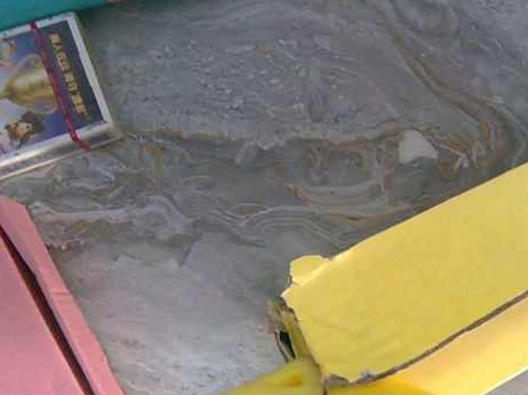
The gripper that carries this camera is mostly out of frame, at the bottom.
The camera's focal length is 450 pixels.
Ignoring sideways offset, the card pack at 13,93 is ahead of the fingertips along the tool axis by 13.5 centimetres.
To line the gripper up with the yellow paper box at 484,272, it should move 3.4 centimetres to the right and 2.0 centimetres up.
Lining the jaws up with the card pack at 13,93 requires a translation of 14.0 centimetres to the left and 3.4 centimetres up.
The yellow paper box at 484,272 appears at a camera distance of 9.4 centimetres.
